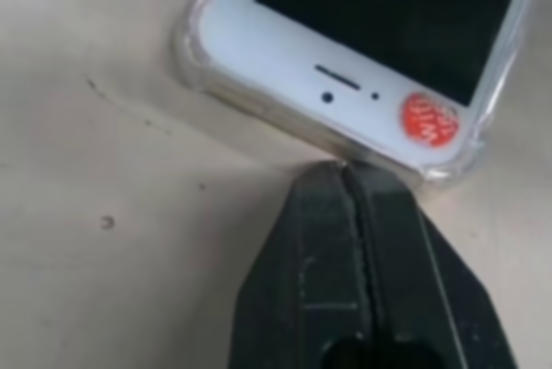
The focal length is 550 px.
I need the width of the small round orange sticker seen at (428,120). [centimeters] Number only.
1.1
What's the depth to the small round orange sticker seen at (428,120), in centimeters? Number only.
10.2
